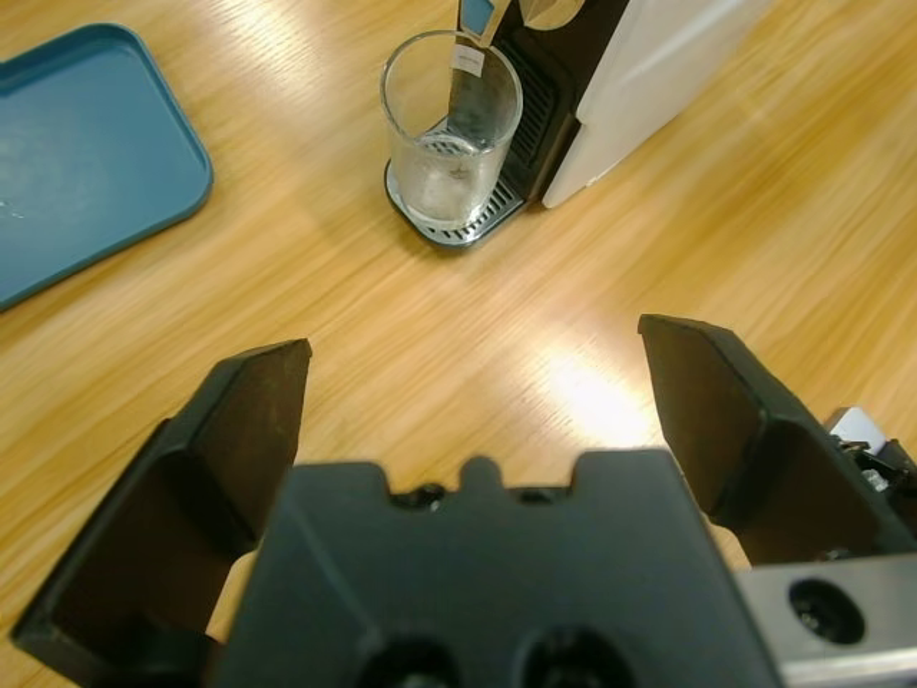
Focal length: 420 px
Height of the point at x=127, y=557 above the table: 221 millimeters
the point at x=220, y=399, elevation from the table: 206 millimeters
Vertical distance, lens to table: 295 millimeters
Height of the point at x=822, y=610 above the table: 248 millimeters
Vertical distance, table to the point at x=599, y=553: 248 millimeters
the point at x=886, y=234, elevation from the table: 0 millimeters
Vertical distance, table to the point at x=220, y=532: 201 millimeters
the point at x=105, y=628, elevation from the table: 226 millimeters
